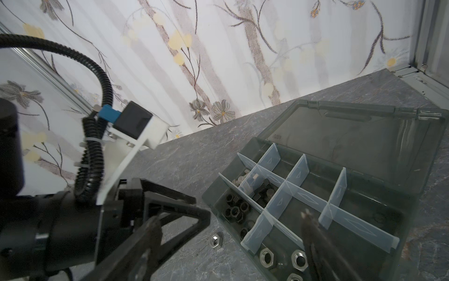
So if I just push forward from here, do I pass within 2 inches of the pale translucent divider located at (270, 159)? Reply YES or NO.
NO

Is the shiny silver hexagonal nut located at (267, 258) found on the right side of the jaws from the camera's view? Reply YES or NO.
YES

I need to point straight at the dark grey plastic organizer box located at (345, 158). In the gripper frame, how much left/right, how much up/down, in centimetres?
It's 23.2 centimetres right and 9.5 centimetres down.

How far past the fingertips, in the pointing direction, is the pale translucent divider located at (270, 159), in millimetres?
About 236 millimetres, forward only.

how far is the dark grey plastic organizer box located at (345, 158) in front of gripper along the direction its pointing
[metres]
Something like 0.199 metres.

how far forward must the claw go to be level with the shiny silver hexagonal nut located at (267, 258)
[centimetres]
Close to 8.4 centimetres.

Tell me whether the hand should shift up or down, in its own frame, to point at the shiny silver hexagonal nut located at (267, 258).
It's down.

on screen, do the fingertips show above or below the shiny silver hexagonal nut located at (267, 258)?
In the camera image, the fingertips are above the shiny silver hexagonal nut located at (267, 258).

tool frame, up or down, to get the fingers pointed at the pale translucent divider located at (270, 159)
The gripper should go down.

